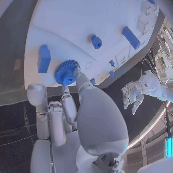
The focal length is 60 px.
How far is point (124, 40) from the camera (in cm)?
10.9
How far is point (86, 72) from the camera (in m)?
0.182
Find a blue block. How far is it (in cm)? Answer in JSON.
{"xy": [43, 58], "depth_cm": 5.2}
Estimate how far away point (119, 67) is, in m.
0.307
